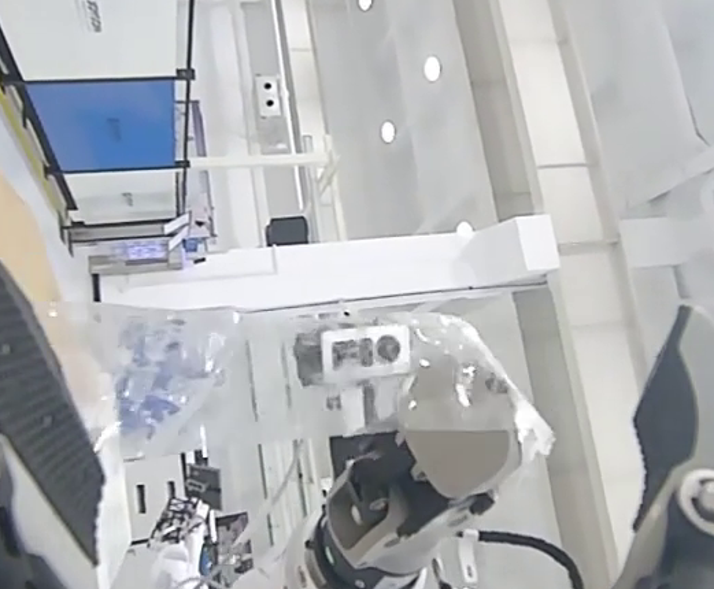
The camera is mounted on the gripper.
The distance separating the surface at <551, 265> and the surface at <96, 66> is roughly 18.2 feet.
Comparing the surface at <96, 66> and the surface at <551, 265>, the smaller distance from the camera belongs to the surface at <96, 66>.
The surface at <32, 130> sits 14.5 feet from the camera.
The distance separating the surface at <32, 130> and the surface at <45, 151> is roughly 1.0 feet.
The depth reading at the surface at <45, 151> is 15.5 feet.
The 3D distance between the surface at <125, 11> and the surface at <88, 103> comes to 3.3 feet.
